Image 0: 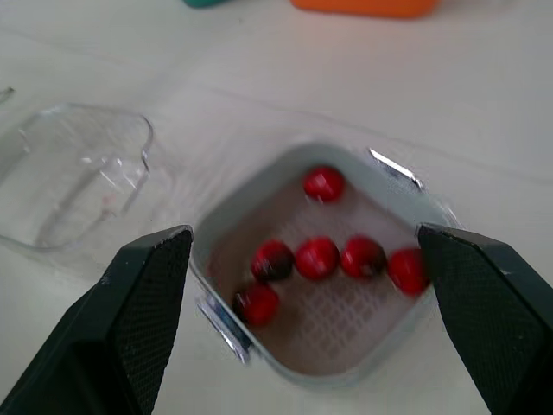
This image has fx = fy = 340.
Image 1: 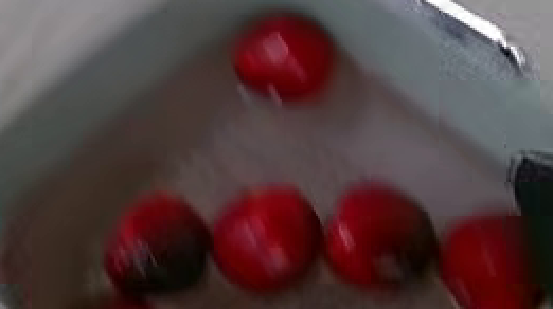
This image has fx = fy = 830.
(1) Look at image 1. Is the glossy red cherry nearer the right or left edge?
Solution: Right.
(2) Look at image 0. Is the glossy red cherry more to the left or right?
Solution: Right.
